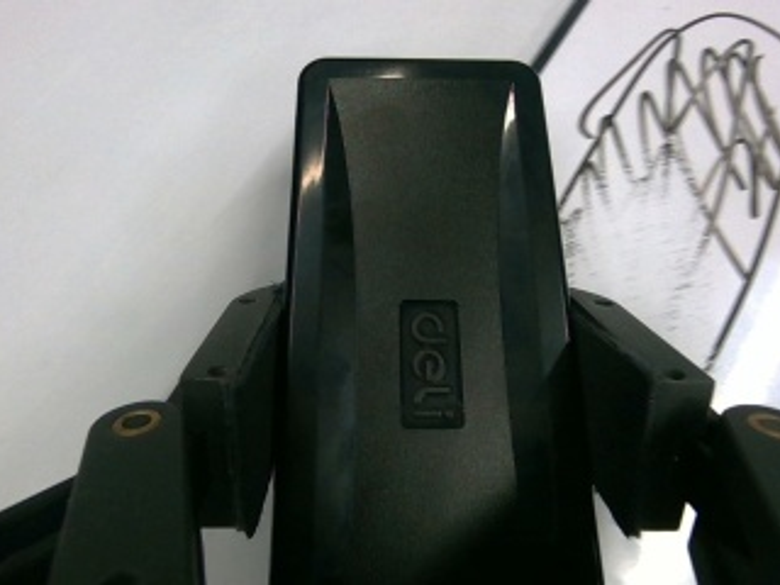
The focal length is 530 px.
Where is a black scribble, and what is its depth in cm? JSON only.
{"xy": [676, 188], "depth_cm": 13.1}
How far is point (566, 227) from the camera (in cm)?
13.0
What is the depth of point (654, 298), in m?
0.122
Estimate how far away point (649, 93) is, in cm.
14.0
